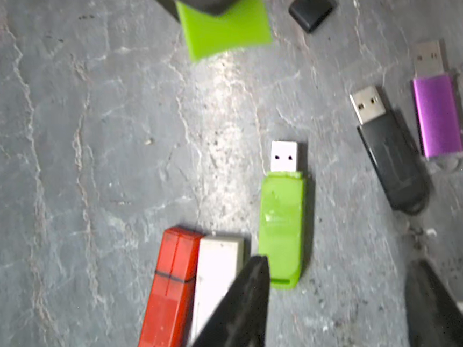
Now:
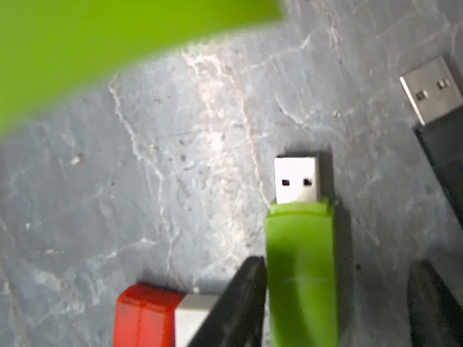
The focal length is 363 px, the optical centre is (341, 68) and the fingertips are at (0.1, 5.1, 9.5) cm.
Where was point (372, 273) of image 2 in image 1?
[329, 225]
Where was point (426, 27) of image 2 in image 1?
[367, 68]
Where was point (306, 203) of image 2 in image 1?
[288, 171]
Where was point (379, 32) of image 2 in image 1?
[340, 70]
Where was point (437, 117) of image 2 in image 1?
[370, 119]
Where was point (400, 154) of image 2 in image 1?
[350, 145]
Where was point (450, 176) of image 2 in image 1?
[375, 155]
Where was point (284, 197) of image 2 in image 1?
[275, 167]
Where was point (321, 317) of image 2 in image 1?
[289, 246]
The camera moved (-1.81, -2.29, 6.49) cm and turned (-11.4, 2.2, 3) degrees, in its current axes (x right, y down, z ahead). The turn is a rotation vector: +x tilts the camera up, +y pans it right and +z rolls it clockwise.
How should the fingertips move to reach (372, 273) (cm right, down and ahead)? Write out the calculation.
Same point in image 1: (329, 225)
Lens distortion: small
Without the rotation = (329, 225) rotated by (11.4, -2.2, -3) degrees = (322, 146)
Disparity in y = 146 - 273 = -127 px
Pixels from centre = 146 - 68 = 78 px
Depth = (focal length * move down - pixels from centre * move ahead) / disparity = (363 * (-2.29) - 78 * 6.49) / (-127) = (-831.27 - 506.22) / (-127) = -1337.49 / (-127) = 10.5 cm
Right of the camera ≈ 0.9 cm
Down from the camera ≈ 5.5 cm
Offset = (right, down, depth) - fingertips = (0.9, 5.5, 10.5) - (0.1, 5.1, 9.5) = (0.8, 0.4, 1.0) cm
Would the fingertips close on that exact spot? maybe
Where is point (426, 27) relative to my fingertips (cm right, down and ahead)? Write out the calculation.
Same point in image 1: (367, 68)
Lens distortion: small
Without the rotation = (367, 68) rotated by (11.4, -2.2, -3) degrees = (351, -6)
Disparity in x = 351 - 426 = -75 px
Pixels from centre = 351 - 341 = 10 px
Depth = (focal length * move right - pixels from centre * move ahead) / disparity = (363 * (-1.81) - 10 * 6.49) / (-75) = (-657.03 - 64.9) / (-75) = -721.93 / (-75) = 9.6 cm
Right of the camera = (x - centre x) * depth / focal length = (426 - 341) * 9.6 / 363 = 2.2 cm
Down from the camera = (y - centre y) * depth / focal length = (27 - 68) * 9.6 / 363 = -1.1 cm
Offset = (right, down, depth) - fingertips = (2.2, -1.1, 9.6) - (0.1, 5.1, 9.5) = (2.1, -6.2, 0.1) cm
Would the fingertips close on that exact spot? no
